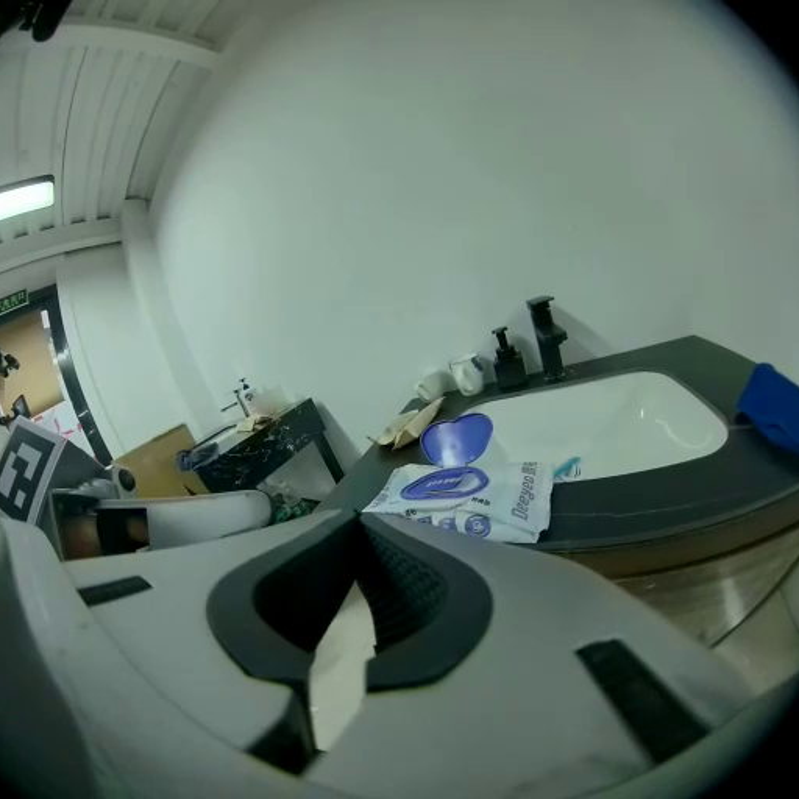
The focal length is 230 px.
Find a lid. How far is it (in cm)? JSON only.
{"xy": [458, 439], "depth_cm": 32.3}
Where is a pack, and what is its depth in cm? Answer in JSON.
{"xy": [470, 498], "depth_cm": 21.2}
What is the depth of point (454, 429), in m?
0.334
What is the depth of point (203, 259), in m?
0.971
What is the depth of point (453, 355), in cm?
60.1
